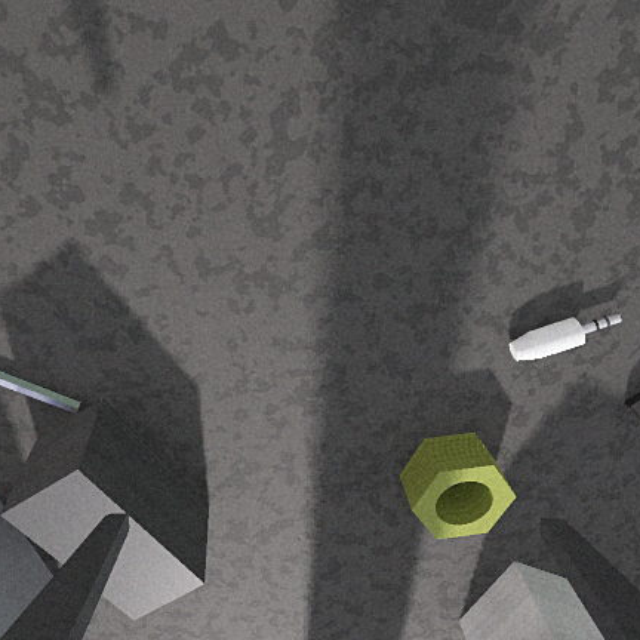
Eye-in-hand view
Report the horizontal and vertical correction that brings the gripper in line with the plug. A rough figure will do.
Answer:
Jog 7 centimetres to the right and 3 centimetres up.
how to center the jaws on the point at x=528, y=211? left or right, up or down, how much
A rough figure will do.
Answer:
Jog 6 centimetres to the right and 7 centimetres up.
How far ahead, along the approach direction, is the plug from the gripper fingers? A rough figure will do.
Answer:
Approx. 5 centimetres.
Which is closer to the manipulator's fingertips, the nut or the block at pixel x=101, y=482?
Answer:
My pick is the block.
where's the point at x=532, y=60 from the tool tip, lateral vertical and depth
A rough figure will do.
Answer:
To get to the point at x=532, y=60: 5 centimetres to the right, 11 centimetres up and 4 centimetres forward.
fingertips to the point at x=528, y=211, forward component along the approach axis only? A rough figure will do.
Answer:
Still 5 centimetres.
